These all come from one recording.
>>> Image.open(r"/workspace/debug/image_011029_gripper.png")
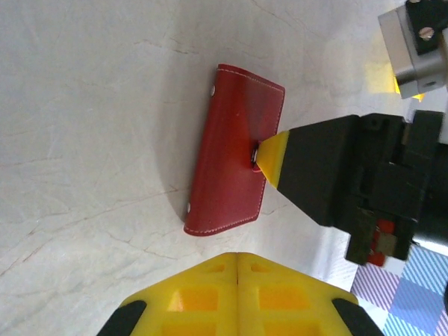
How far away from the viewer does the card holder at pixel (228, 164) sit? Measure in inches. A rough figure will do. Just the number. 7
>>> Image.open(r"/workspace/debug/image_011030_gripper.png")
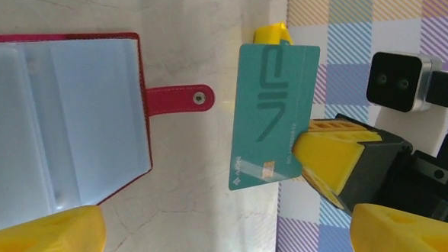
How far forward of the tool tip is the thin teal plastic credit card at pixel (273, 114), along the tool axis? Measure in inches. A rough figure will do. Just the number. 3
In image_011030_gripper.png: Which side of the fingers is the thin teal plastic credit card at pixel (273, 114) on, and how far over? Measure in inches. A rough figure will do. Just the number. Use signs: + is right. 1
